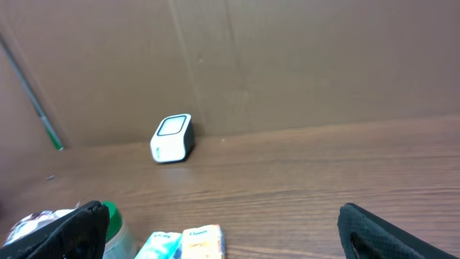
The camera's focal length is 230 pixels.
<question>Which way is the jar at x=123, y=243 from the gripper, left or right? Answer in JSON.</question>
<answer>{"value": "left"}</answer>
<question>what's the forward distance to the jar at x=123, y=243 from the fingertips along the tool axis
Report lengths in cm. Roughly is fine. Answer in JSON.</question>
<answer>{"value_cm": 15}</answer>
